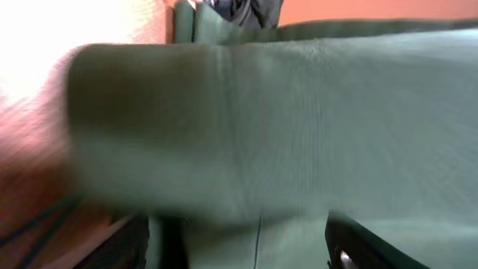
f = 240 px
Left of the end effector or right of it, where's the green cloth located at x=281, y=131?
Hmm, right.
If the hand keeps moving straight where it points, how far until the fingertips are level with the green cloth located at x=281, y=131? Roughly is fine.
Still 4cm.
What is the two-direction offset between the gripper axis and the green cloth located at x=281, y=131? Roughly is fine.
The gripper should go 2cm right and 2cm up.
